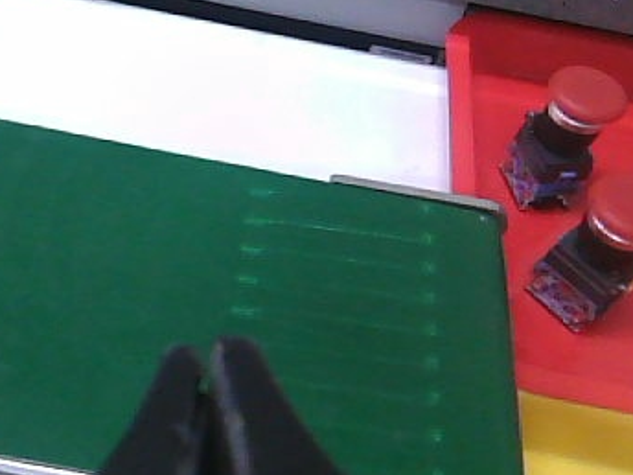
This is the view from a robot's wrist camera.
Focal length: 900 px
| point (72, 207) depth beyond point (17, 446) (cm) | 6 |
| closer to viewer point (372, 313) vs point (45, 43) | point (372, 313) |
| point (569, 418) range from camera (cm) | 41 |
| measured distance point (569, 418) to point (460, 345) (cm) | 7 |
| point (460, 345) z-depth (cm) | 36 |
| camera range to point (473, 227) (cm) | 40 |
